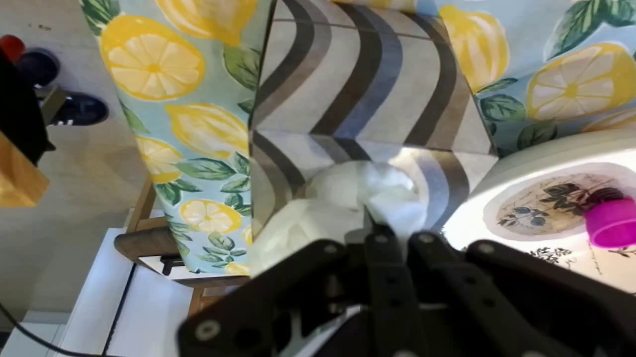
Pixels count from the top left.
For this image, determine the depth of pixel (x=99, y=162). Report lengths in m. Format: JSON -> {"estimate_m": 1.577}
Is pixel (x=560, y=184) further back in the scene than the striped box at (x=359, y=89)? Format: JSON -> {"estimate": true}
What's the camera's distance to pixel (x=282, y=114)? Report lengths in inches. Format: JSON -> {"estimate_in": 6.3}
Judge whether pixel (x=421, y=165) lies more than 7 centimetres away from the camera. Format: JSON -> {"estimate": true}
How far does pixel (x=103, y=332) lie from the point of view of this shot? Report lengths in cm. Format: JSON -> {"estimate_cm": 164.7}
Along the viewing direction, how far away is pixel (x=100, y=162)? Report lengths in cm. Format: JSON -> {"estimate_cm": 157.7}
